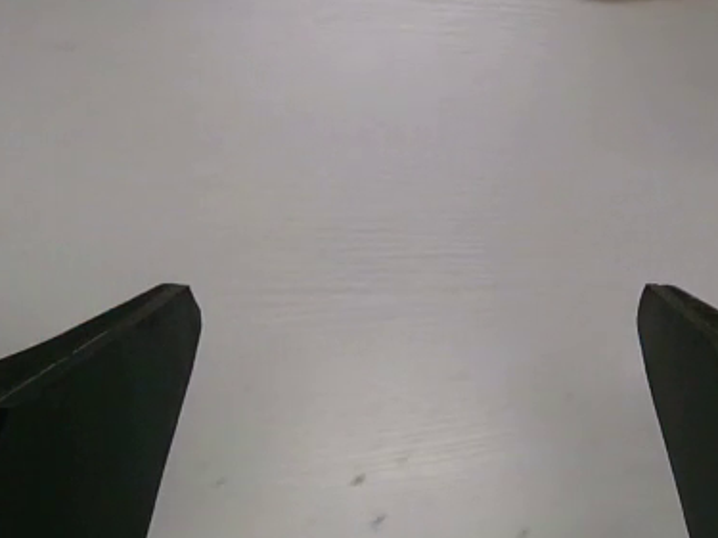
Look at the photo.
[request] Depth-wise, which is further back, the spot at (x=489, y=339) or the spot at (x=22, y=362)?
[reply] spot at (x=489, y=339)
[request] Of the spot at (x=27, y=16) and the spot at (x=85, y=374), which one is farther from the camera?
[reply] spot at (x=27, y=16)
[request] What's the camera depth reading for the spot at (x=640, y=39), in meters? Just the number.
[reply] 0.404
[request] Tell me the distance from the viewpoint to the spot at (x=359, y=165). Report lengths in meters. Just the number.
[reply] 0.375
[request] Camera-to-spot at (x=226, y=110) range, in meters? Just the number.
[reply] 0.356
